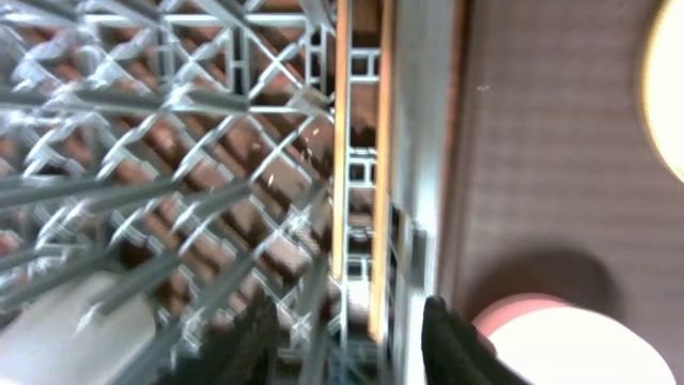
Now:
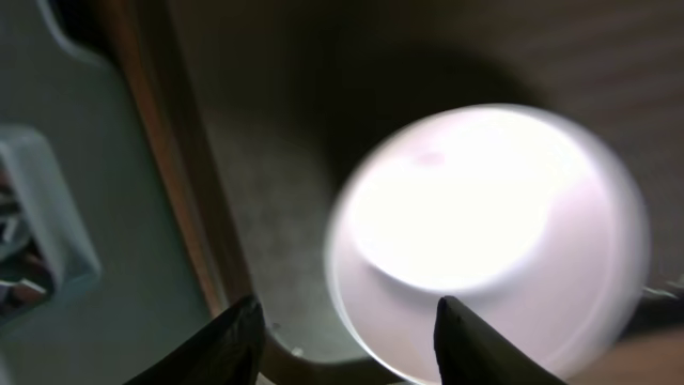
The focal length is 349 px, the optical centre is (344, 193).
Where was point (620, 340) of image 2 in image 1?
out of view
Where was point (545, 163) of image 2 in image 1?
out of view
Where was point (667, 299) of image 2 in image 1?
out of view
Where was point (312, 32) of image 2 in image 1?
[564, 213]
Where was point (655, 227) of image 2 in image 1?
out of view
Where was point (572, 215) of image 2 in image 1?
out of view
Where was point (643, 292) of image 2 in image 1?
out of view
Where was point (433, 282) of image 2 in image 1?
out of view
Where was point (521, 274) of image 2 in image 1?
out of view
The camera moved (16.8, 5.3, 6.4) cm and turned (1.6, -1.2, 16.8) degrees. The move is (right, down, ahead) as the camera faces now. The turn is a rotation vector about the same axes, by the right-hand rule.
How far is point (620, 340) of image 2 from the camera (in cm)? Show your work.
Same point in image 1: out of view, so can't triangulate
Depth ≈ 19.1 cm
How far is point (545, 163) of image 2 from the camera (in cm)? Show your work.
Same point in image 1: out of view, so can't triangulate
Depth ≈ 17.0 cm
